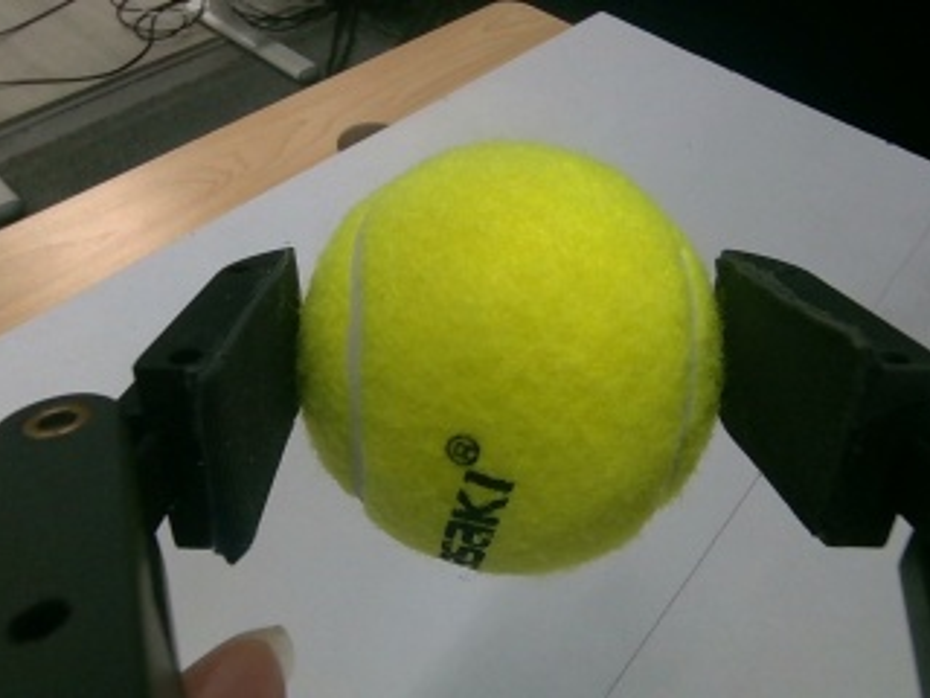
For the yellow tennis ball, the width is 0.066 meters.
